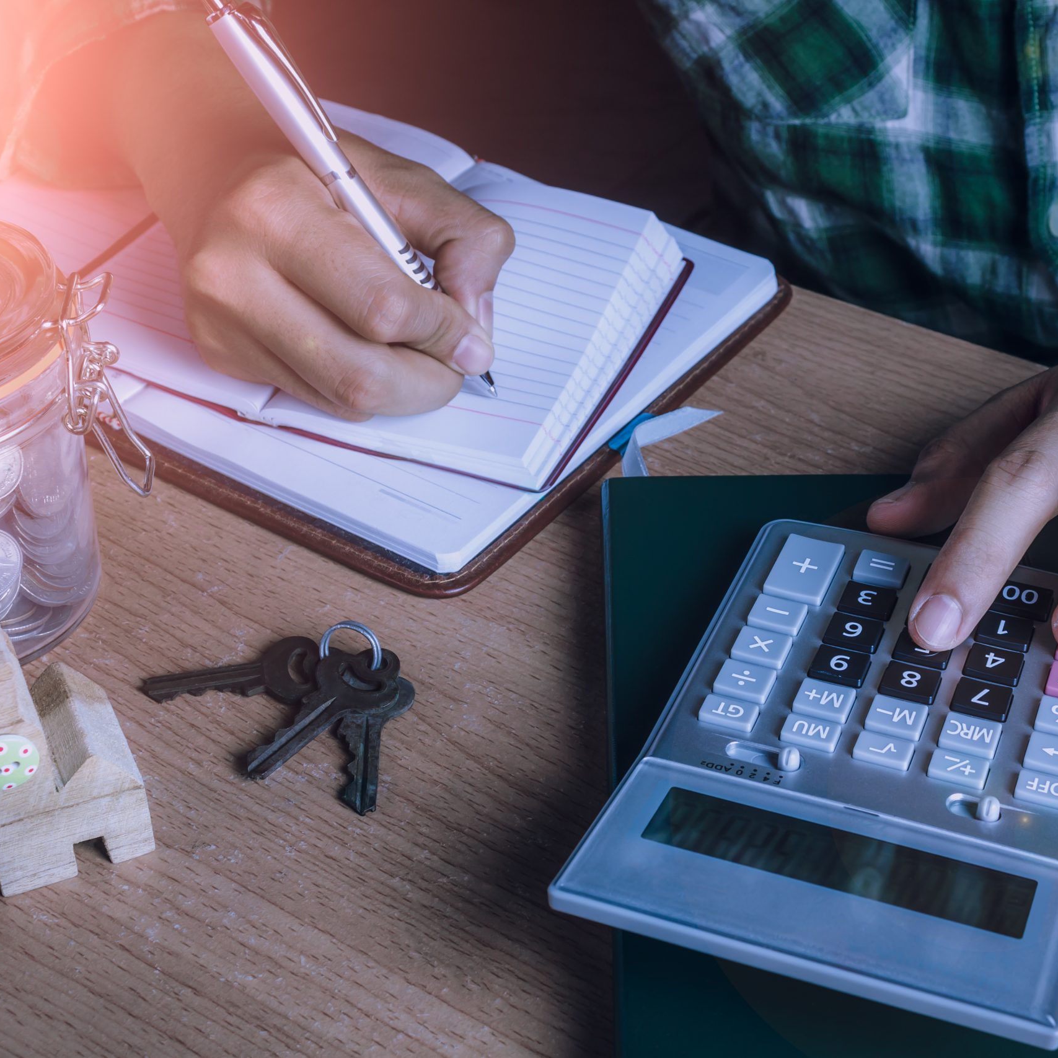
Q: Actual length of the metal key seen at 248,674, please.
A: 5.2 centimetres
Q: I need the width of the lined notebook page seen at 537,336.
A: 12.1 centimetres
Q: Pick the farther one: the metal clasp on jar seen at 94,378 or the lined notebook page seen at 537,336.
A: the lined notebook page
